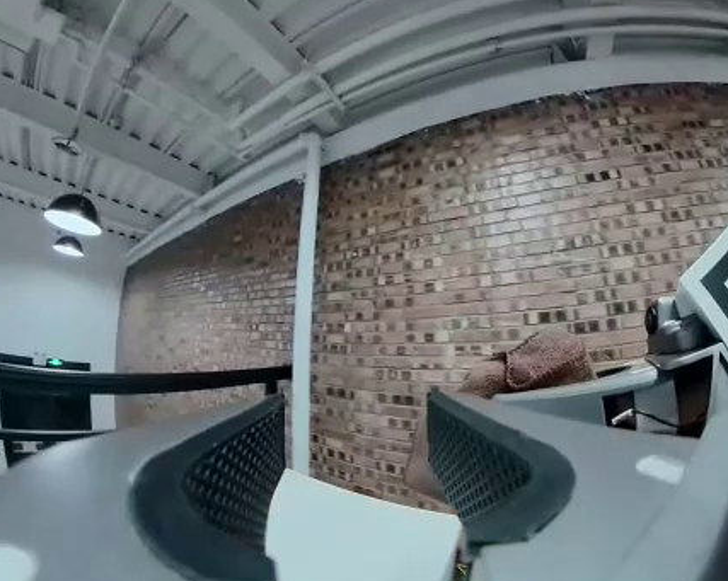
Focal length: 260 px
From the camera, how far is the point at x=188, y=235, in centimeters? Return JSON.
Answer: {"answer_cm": 277.0}
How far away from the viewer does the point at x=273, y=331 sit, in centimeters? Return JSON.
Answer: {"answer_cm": 172.8}
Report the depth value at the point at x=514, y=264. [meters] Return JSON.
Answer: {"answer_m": 1.060}
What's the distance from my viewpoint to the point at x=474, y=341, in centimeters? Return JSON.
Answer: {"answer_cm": 109.8}
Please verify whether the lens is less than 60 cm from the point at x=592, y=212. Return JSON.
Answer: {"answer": false}
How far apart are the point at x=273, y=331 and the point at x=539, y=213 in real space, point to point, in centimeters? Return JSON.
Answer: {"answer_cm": 171.7}
